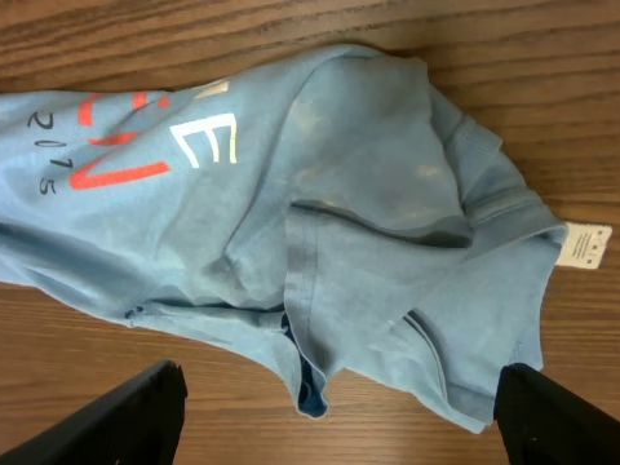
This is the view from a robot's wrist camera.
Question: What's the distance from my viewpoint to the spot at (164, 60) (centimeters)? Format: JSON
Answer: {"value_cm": 21.0}

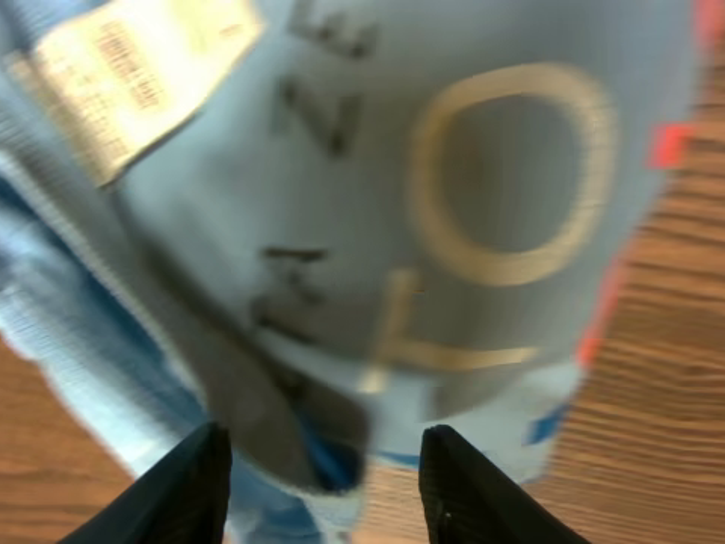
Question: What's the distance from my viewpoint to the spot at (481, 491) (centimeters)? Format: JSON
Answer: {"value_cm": 6.7}

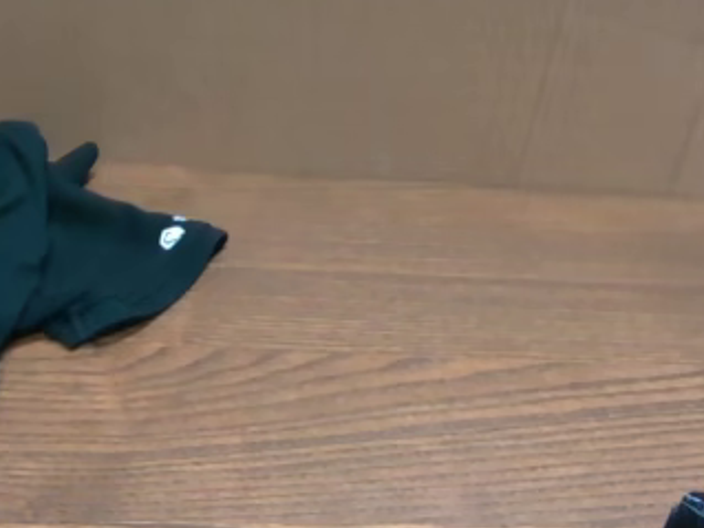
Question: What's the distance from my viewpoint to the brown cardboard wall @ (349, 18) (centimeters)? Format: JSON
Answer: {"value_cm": 54.8}

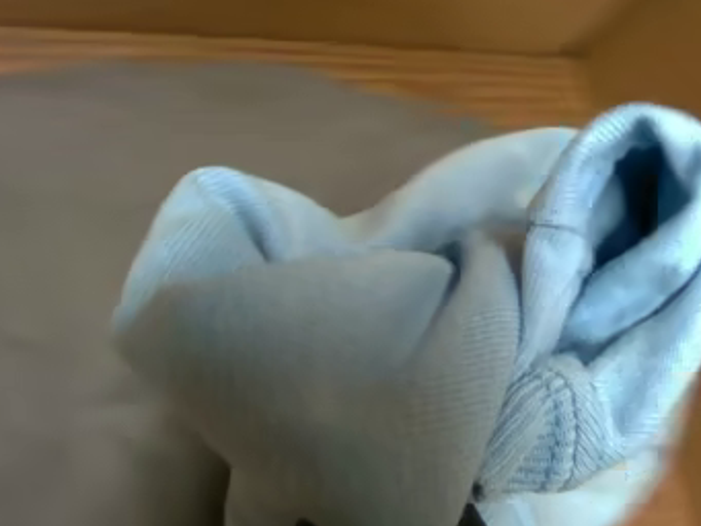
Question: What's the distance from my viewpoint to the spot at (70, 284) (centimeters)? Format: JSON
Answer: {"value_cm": 28.1}

